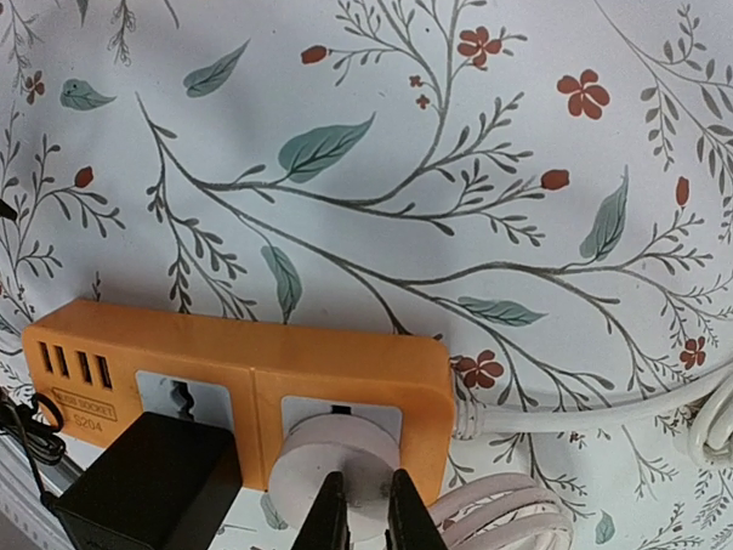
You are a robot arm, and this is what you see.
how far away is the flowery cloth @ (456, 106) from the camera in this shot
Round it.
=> 11 cm.
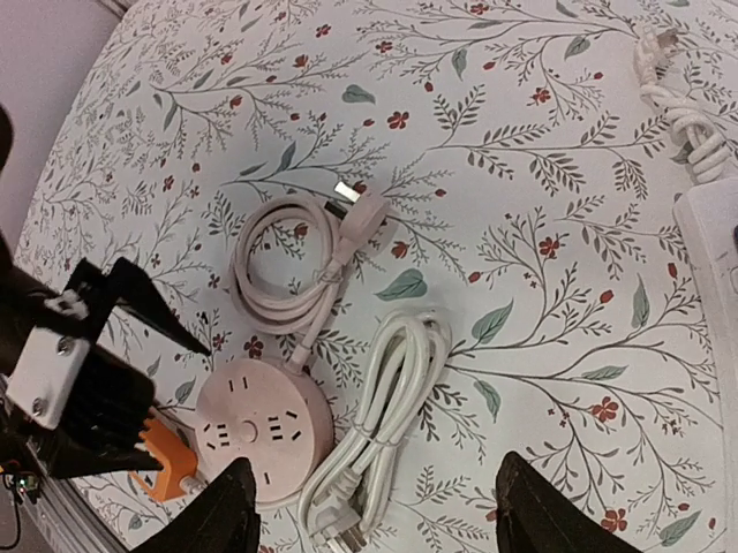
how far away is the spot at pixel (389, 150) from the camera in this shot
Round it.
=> 27 cm.
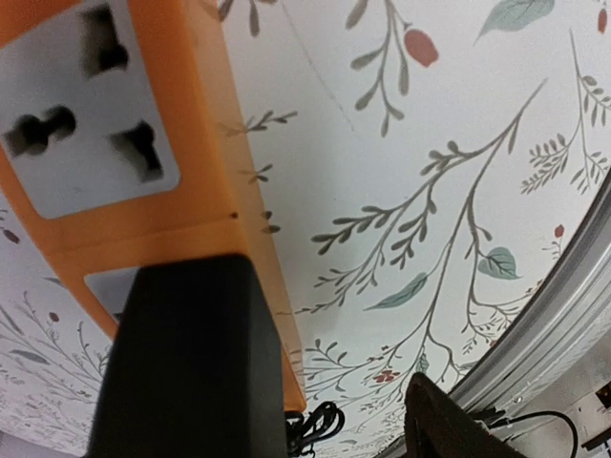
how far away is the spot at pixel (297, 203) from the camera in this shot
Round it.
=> 9 cm.
